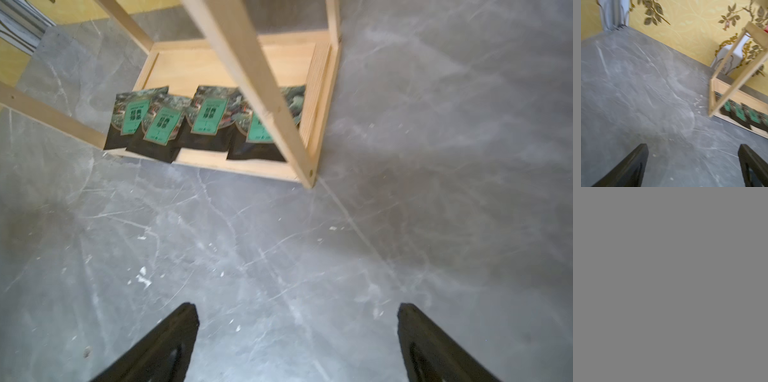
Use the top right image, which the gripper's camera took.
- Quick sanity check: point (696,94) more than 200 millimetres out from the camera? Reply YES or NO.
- YES
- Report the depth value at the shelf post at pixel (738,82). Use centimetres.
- 21.8 centimetres
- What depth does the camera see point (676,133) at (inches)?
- 9.8 inches
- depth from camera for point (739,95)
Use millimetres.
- 394 millimetres
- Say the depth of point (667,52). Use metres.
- 0.467 metres
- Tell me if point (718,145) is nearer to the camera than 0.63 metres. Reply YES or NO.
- YES
